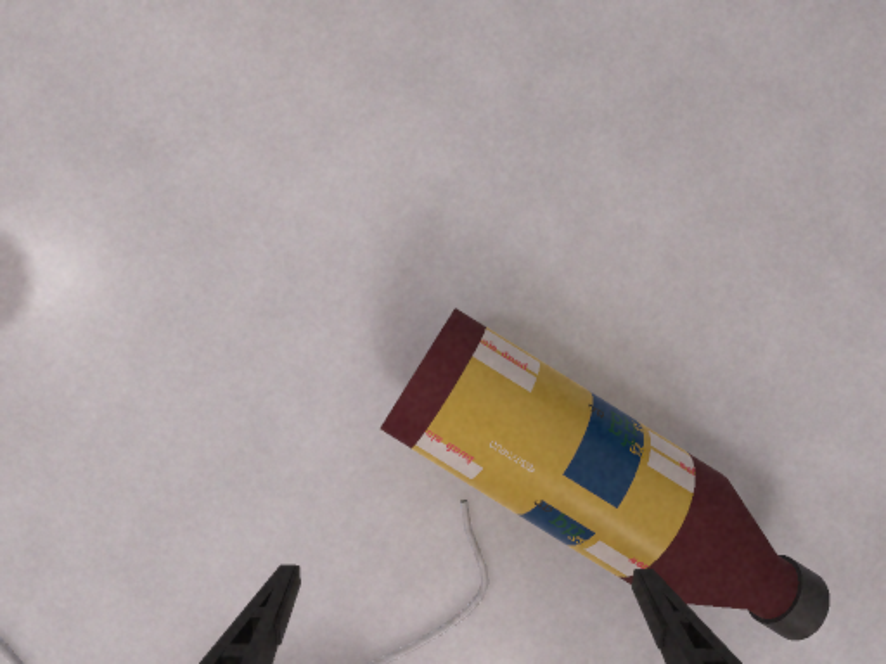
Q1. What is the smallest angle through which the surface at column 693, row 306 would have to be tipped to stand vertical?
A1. Approximately 90 deg

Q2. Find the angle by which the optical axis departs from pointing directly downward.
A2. Approximately 1 deg

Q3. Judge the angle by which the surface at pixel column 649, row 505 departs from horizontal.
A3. Approximately 9 deg

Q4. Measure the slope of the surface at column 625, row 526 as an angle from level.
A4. Approximately 13 deg

